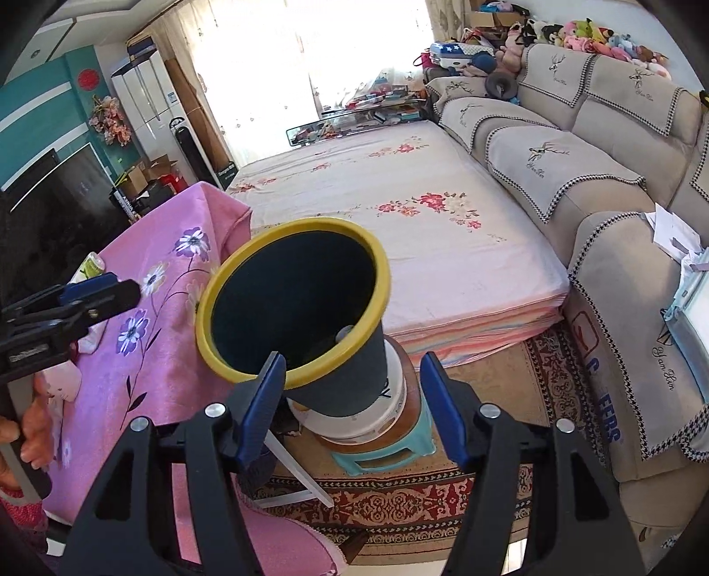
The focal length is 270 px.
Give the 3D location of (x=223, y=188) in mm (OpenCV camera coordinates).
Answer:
(-1243, -990, 2323)

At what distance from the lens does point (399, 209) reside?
114.0 centimetres

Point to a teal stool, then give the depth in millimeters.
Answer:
(386,452), 479 millimeters

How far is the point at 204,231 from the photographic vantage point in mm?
360

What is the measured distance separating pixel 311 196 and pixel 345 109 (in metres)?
1.351

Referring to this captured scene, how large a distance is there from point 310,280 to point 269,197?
137.0 cm

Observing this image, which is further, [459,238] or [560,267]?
[459,238]

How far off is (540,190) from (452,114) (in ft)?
3.289

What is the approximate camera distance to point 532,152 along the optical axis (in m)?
0.769

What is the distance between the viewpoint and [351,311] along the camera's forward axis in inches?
16.56

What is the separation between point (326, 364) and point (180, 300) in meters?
0.181

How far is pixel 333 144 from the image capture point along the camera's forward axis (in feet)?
6.491

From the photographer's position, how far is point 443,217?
3.402 ft

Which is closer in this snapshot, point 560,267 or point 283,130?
point 560,267

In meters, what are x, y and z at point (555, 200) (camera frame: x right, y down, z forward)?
(0.655, -0.287, 0.661)

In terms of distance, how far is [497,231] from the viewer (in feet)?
2.996

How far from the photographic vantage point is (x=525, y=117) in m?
1.042

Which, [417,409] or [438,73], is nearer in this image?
[417,409]

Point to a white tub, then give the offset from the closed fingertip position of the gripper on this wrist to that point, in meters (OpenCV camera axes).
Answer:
(390, 412), offset (0.064, 0.166, 0.287)
